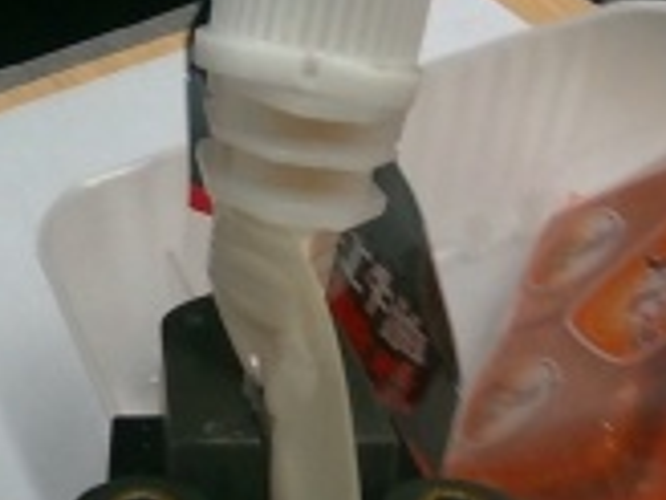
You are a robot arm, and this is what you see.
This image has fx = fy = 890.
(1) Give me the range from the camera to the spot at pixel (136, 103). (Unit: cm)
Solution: 42.2 centimeters
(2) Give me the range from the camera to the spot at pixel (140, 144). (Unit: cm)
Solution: 40.3 centimeters
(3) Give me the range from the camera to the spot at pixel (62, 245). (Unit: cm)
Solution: 25.0 centimeters
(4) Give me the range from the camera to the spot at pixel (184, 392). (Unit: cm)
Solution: 8.7 centimeters
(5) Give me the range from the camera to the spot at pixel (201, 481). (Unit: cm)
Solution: 7.9 centimeters
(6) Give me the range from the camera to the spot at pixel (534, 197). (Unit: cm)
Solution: 36.8 centimeters
